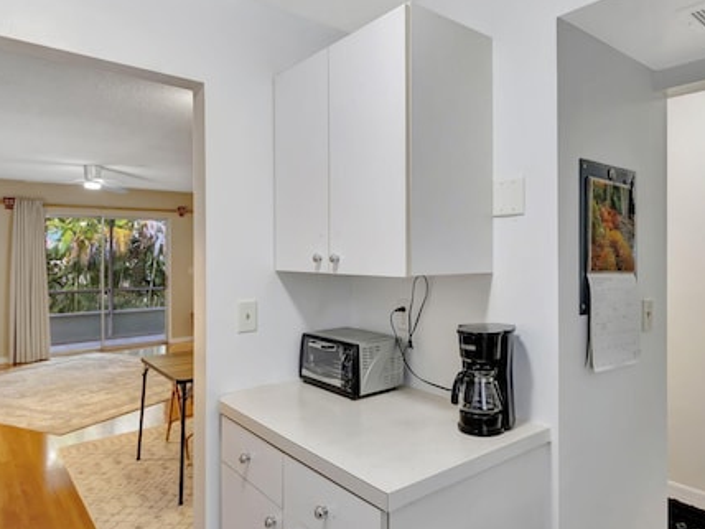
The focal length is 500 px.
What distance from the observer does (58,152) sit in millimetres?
5084

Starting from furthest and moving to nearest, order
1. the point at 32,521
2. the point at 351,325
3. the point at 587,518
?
the point at 32,521
the point at 351,325
the point at 587,518

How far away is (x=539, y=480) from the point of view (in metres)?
1.46

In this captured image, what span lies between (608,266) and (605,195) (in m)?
0.24

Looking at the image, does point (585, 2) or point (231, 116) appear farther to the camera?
point (231, 116)

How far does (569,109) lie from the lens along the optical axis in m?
1.47

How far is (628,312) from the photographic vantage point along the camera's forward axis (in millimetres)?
1678

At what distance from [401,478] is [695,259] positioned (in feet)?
7.91

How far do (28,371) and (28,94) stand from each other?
449 centimetres

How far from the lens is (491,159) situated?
162cm

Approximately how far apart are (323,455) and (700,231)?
249cm

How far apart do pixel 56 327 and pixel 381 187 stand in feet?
25.8

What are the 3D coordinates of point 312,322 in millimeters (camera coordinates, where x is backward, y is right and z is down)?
(-2211, -161, 243)

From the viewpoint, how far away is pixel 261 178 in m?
2.03

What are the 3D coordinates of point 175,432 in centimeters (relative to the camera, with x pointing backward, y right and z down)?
(-434, -139, 134)

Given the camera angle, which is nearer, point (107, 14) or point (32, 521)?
point (107, 14)

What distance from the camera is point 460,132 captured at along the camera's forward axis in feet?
5.03

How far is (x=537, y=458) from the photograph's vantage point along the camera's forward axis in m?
1.45

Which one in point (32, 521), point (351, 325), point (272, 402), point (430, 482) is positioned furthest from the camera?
point (32, 521)

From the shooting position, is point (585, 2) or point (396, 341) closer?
point (585, 2)

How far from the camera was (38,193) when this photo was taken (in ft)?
23.9

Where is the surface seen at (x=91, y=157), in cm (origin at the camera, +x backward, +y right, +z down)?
(-530, -255, -108)

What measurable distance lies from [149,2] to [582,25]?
145cm
